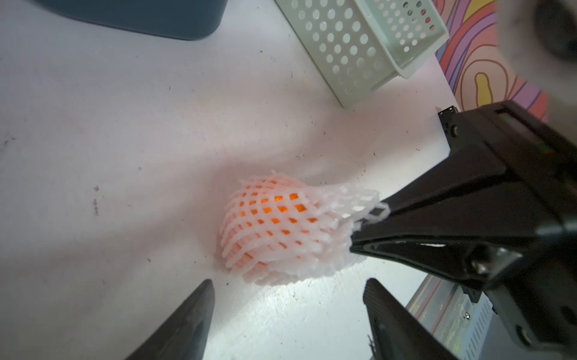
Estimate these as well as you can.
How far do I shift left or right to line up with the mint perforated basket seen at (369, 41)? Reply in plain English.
Looks like 8.2 cm right.
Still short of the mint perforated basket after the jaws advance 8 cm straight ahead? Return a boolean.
True
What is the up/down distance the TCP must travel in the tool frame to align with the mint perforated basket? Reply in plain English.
Target offset 11.1 cm up.
